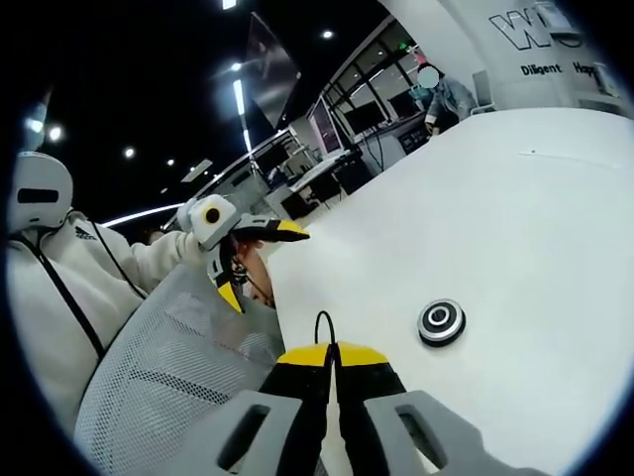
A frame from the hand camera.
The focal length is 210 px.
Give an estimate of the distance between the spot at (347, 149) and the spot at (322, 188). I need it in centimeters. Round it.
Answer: 291cm.
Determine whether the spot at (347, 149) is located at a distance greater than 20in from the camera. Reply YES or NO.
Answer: YES.
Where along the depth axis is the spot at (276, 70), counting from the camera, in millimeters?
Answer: 551mm.
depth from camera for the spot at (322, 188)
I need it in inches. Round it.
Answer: 141in.
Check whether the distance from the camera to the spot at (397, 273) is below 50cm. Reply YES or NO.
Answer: YES.
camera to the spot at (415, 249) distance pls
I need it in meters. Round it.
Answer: 0.27m.
